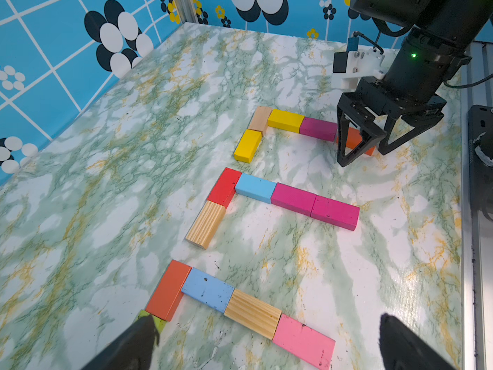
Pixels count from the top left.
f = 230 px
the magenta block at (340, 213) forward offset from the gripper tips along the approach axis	8.2 inches
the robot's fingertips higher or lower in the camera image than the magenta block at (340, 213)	lower
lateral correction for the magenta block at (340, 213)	4.1 inches to the right
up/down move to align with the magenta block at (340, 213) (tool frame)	2.9 inches down
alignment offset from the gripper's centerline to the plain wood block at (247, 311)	0.6 inches to the left and 5.5 inches down
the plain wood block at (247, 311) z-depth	10.4 inches
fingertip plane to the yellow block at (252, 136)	13.3 inches
